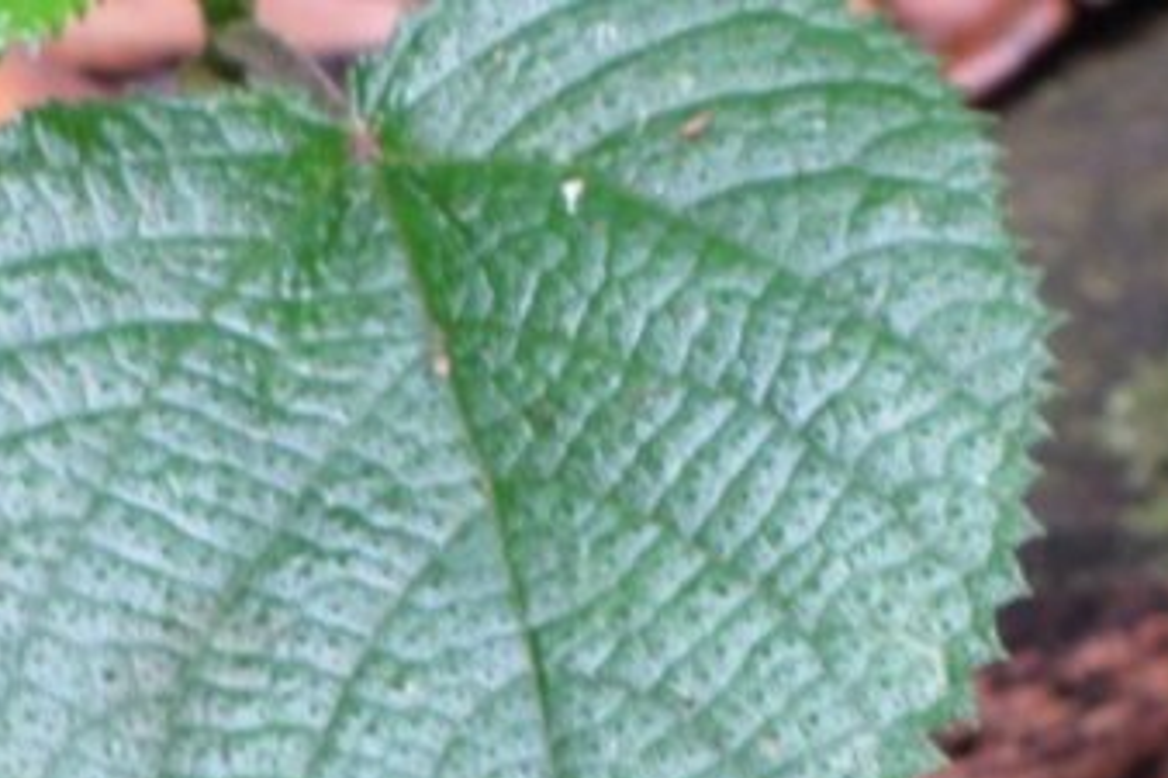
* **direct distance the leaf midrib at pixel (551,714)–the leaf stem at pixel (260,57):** 99 millimetres
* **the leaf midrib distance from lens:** 606 millimetres
